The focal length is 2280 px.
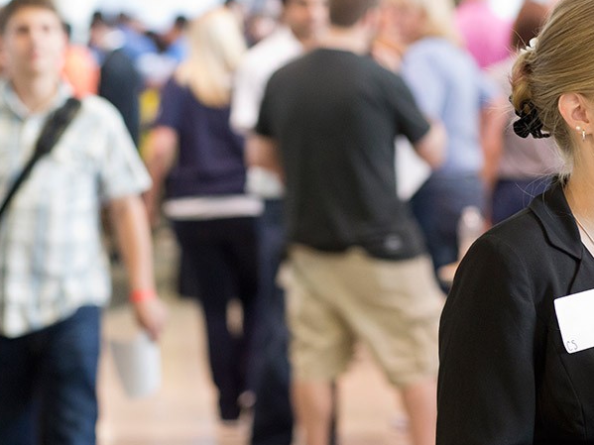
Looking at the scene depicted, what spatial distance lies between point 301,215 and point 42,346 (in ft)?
4.47

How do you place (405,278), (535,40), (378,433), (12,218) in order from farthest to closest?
(378,433) > (405,278) > (12,218) > (535,40)

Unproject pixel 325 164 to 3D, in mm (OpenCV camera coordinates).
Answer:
(93, -188, 7349)

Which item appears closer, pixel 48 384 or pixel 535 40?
pixel 535 40

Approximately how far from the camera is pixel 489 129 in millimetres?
9581

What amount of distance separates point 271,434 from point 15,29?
291cm

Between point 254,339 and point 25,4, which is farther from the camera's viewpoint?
point 254,339

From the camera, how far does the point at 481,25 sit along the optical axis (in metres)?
11.9

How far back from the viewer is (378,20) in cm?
776

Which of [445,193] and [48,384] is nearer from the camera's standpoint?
[48,384]

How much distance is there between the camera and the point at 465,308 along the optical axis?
9.48ft

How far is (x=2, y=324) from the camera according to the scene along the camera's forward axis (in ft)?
20.9

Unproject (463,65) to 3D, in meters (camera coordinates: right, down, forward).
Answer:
(0.70, -0.66, 9.64)

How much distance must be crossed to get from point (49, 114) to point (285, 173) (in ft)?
4.54

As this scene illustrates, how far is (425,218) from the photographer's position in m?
9.88

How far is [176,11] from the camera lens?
3199 centimetres

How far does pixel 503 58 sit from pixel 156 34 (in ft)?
39.7

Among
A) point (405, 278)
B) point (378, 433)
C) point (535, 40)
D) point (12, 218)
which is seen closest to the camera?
point (535, 40)

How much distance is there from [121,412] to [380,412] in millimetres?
1256

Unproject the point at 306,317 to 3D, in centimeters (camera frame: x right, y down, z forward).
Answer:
(3, 32, 773)

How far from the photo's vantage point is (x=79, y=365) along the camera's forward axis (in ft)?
20.8

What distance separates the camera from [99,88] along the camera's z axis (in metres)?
10.2

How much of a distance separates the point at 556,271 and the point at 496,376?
0.18 metres
